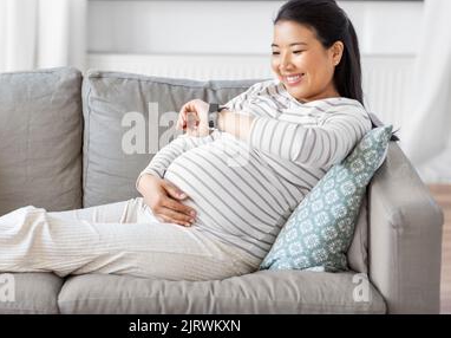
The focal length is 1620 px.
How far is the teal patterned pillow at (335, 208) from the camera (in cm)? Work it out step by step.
Endpoints: (387, 125), (301, 269)
Physical span ≈ 36.0 cm
Span in pixels = √((387 - 301)² + (269 - 125)²) = 168 px
Distance from the camera = focal length × physical span / span in pixels = 1620 × 36.0 / 168 = 347.1 cm
